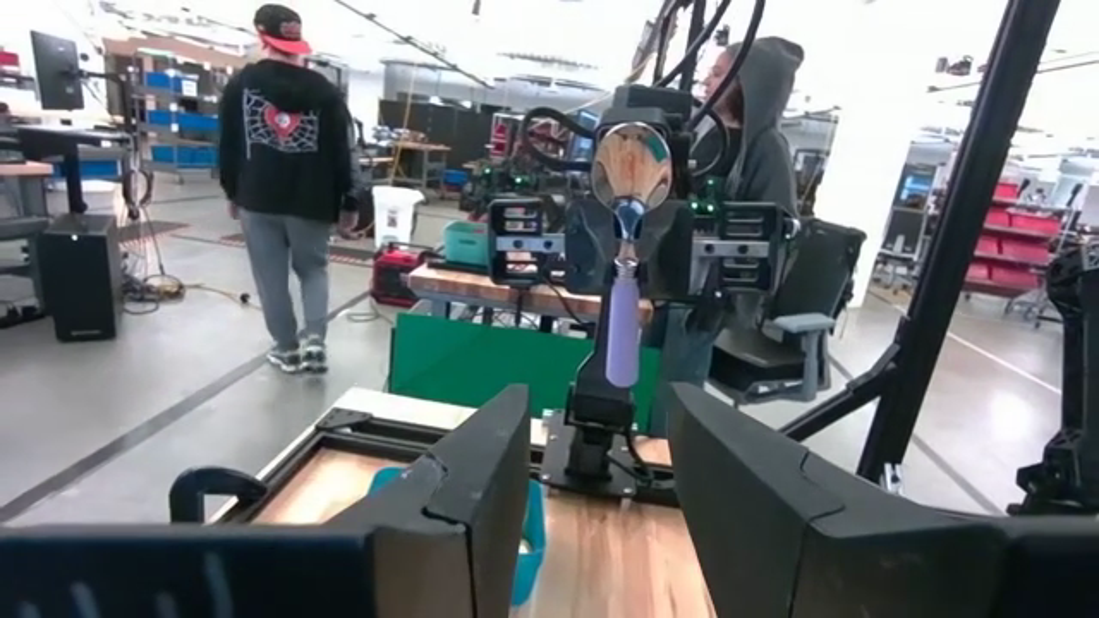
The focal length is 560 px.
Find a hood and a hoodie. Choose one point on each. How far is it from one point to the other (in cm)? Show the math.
Hood: pixel (299, 91), depth ~ 233.5 cm
Hoodie: pixel (284, 146), depth ~ 236.4 cm
Offset in the image plane ~ 23.8 cm
Depth offset = 236.4 - 233.5 = 2.9 cm
Total distance = sqrt(offset in the image plane**2 + depth offset**2) = sqrt(23.8**2 + 2.9**2) = 24.0 cm
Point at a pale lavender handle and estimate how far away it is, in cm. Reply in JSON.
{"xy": [624, 325], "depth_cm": 29.4}
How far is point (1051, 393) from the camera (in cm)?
402.0
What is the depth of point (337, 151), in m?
2.473
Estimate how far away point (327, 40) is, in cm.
514.6
